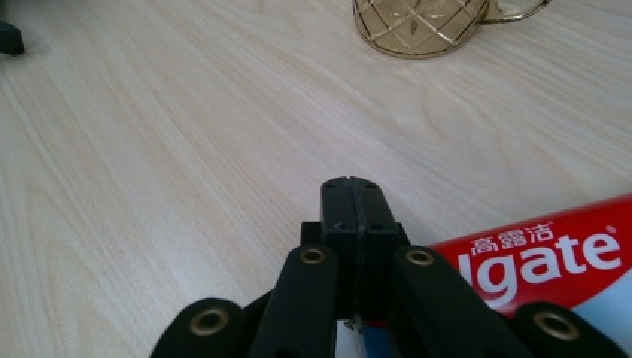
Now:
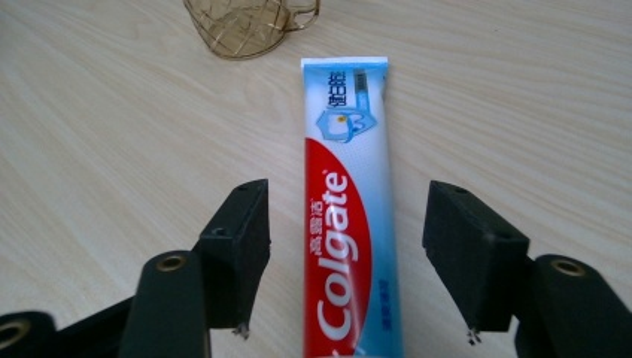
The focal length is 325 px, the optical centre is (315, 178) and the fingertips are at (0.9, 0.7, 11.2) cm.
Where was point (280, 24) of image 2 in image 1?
[476, 11]
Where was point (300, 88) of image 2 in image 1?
[510, 115]
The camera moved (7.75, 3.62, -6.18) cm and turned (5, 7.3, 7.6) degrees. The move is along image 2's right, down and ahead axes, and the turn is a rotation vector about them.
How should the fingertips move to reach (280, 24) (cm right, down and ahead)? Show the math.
In image 1: (476, 11)
Lens distortion: small
With the camera's turn undone = (476, 11) rotated by (-5, -7.3, -7.6) degrees = (403, 37)
Shift in x = 403 - 280 = 123 px
Pixels from centre = 403 - 315 = 88 px
Depth = (focal length * move right - pixels from centre * move ahead) / shift = (325 * 7.75 - 88 * (-6.18)) / 123 = (2518.75 - (-543.84)) / 123 = 3062.59 / 123 = 24.9 cm
Right of the camera = (x - centre x) * depth / focal length = (280 - 315) * 24.9 / 325 = -2.7 cm
Down from the camera = (y - centre y) * depth / focal length = (24 - 178) * 24.9 / 325 = -11.8 cm
Offset = (right, down, depth) - fingertips = (-2.7, -11.8, 24.9) - (0.9, 0.7, 11.2) = (-3.6, -12.5, 13.7) cm
Is that point where the fingertips would close? no
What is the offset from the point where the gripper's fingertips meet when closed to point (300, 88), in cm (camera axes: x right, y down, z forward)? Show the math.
In image 1: (510, 115)
Lens distortion: small
With the camera's turn undone = (510, 115) rotated by (-5, -7.3, -7.6) degrees = (448, 126)
Shift in x = 448 - 300 = 148 px
Pixels from centre = 448 - 315 = 133 px
Depth = (focal length * move right - pixels from centre * move ahead) / shift = (325 * 7.75 - 133 * (-6.18)) / 148 = (2518.75 - (-821.94)) / 148 = 3340.69 / 148 = 22.6 cm
Right of the camera = (x - centre x) * depth / focal length = (300 - 315) * 22.6 / 325 = -1.0 cm
Down from the camera = (y - centre y) * depth / focal length = (88 - 178) * 22.6 / 325 = -6.3 cm
Offset = (right, down, depth) - fingertips = (-1.0, -6.3, 22.6) - (0.9, 0.7, 11.2) = (-1.9, -7.0, 11.4) cm
Is that point where the fingertips would close? no
